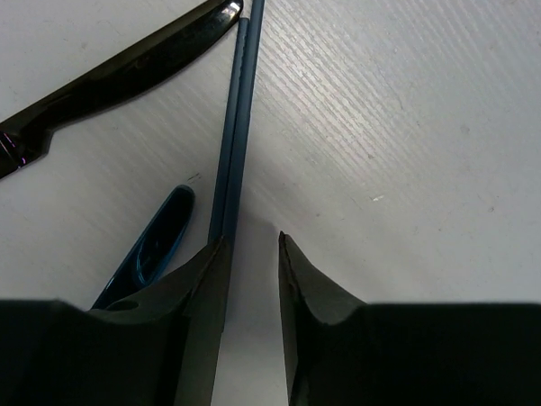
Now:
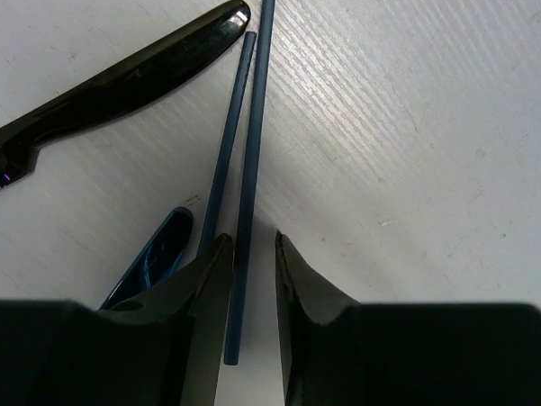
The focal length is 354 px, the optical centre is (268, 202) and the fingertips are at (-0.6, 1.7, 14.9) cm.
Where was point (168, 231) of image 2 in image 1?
[171, 208]
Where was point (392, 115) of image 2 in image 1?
[378, 95]
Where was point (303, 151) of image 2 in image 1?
[296, 130]
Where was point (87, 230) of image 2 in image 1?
[96, 208]
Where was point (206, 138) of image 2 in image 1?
[205, 119]
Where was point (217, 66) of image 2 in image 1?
[214, 51]
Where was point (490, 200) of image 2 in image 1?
[476, 174]
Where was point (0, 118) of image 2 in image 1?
[18, 104]
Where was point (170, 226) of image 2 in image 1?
[172, 202]
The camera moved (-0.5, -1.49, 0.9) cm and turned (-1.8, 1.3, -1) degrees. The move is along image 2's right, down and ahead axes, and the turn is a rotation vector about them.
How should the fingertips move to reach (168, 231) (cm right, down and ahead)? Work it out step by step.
Match in image 1: (171, 208)
Lens distortion: small
With the camera's turn undone = (171, 208) rotated by (1.8, -1.3, 1) degrees = (162, 195)
Parallax in y = 195 - 231 = -36 px
Pixels from centre = 195 - 202 = -7 px
Depth = (focal length * move down - pixels from centre * move ahead) / parallax = (354 * (-1.49) - (-7) * 0.9) / (-36) = (-527.46 - (-6.3)) / (-36) = -521.16 / (-36) = 14.5 cm
Right of the camera = (x - centre x) * depth / focal length = (168 - 268) * 14.5 / 354 = -4.1 cm
Down from the camera = (y - centre y) * depth / focal length = (231 - 202) * 14.5 / 354 = 1.2 cm
Offset = (right, down, depth) - fingertips = (-4.1, 1.2, 14.5) - (-0.6, 1.7, 14.9) = (-3.5, -0.5, -0.4) cm
Between the fingers? maybe
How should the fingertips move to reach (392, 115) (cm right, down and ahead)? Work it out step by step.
Match in image 1: (378, 95)
Lens distortion: small
With the camera's turn undone = (378, 95) rotated by (1.8, -1.3, 1) degrees = (372, 85)
Parallax in y = 85 - 115 = -30 px
Pixels from centre = 85 - 202 = -117 px
Depth = (focal length * move down - pixels from centre * move ahead) / parallax = (354 * (-1.49) - (-117) * 0.9) / (-30) = (-527.46 - (-105.3)) / (-30) = -422.16 / (-30) = 14.1 cm
Right of the camera = (x - centre x) * depth / focal length = (392 - 268) * 14.1 / 354 = 4.9 cm
Down from the camera = (y - centre y) * depth / focal length = (115 - 202) * 14.1 / 354 = -3.5 cm
Offset = (right, down, depth) - fingertips = (4.9, -3.5, 14.1) - (-0.6, 1.7, 14.9) = (5.5, -5.2, -0.8) cm
Between the fingers? no
